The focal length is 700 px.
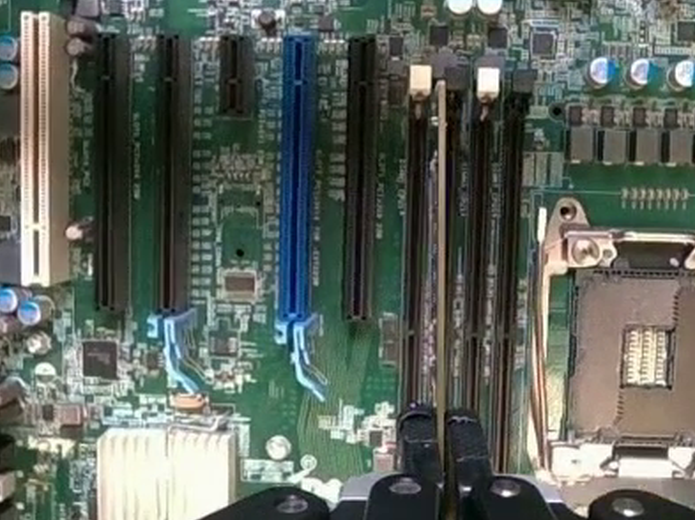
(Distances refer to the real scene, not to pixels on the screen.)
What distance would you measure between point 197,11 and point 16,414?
5.90 inches

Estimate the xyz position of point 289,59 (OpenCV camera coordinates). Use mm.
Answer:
(-18, -63, 217)

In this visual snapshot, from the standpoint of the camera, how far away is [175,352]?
0.226 m

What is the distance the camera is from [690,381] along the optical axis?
0.226 meters

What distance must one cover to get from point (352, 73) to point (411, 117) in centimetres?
2.3

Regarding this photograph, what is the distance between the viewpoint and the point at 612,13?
0.216 m

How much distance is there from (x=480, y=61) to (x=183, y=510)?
6.96 inches

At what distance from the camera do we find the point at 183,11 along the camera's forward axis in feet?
0.742

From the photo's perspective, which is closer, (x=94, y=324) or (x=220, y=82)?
(x=220, y=82)

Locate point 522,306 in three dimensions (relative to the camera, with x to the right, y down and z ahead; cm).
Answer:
(5.8, 1.5, 22.7)

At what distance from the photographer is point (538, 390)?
0.229 metres

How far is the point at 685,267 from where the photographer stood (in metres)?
0.222

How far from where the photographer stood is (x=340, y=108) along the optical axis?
0.225 metres

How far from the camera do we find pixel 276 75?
226 millimetres

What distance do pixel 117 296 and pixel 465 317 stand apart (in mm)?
114
